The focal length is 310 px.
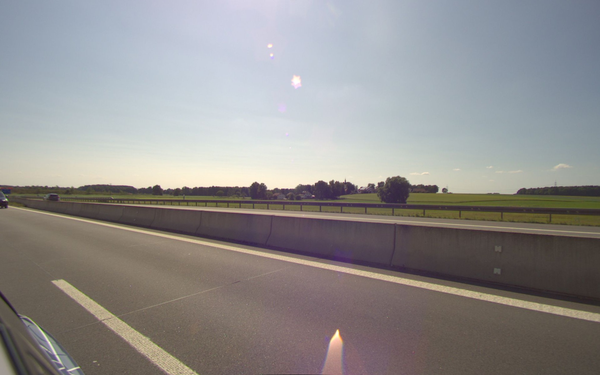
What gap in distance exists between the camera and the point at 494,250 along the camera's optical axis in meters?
4.98

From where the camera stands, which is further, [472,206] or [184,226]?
[472,206]

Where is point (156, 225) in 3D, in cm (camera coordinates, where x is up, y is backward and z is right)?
(-152, -1257, -559)

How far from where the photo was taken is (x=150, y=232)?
11.7 meters

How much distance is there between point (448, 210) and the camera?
17.9m

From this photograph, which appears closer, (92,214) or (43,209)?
(92,214)

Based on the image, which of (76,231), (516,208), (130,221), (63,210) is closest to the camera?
(76,231)

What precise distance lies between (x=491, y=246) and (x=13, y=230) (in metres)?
16.4

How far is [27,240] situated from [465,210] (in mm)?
19418

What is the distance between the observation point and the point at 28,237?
1041 cm

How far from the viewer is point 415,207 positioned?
19078mm

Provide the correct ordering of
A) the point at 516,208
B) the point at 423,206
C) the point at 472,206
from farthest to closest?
the point at 423,206
the point at 472,206
the point at 516,208

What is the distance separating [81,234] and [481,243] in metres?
12.4

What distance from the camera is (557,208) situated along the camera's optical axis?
14647mm

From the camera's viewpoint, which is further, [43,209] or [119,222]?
[43,209]

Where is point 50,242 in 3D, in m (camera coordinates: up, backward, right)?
(-1.63, -9.38, -7.37)

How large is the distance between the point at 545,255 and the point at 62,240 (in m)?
12.3

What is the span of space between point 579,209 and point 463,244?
528 inches

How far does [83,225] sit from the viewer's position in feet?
46.6

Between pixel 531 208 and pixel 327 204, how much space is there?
12.3 meters

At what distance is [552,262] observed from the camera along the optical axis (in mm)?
4500

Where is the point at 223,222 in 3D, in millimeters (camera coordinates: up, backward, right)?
(-1086, -9783, -2253)

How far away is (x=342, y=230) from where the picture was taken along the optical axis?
688 cm
